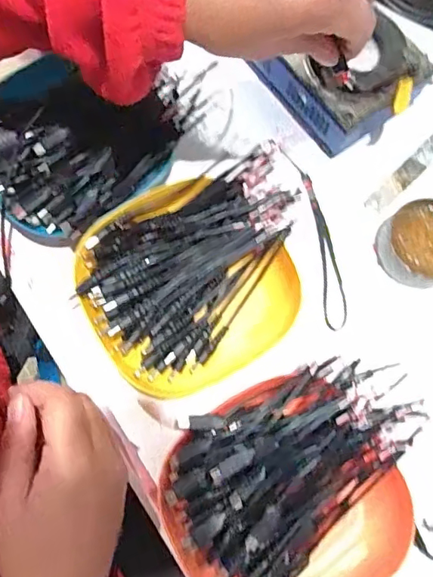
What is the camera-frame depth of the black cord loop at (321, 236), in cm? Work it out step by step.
Edge pixels: (294, 161), (337, 331)
Actual size across the line of sight ≈ 13.3 cm
Size in pixels = √((337 − 294)² + (331 − 161)²) = 175 px
Focal length ≈ 520 px
Depth = focal length × actual size / size in pixels = 520 × 13.3 / 175 = 39.5 cm
